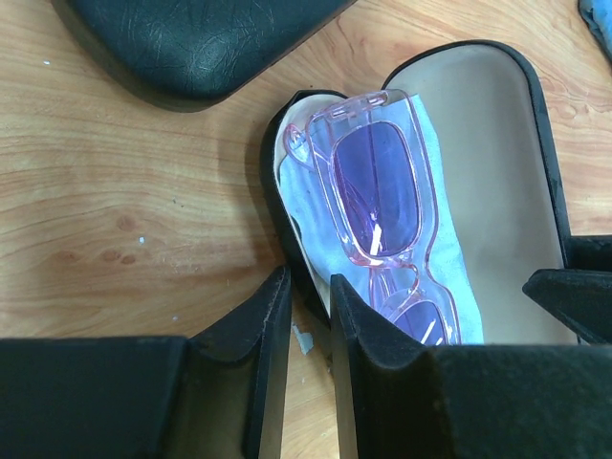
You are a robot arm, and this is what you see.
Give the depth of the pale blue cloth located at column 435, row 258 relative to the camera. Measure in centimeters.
15.0
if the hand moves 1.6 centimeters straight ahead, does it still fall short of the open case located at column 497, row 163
Yep
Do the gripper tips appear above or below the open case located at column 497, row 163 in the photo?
Below
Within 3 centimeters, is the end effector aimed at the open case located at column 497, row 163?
Nope
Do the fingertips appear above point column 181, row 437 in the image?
Yep
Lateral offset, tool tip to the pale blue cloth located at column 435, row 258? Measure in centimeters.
5.0 right
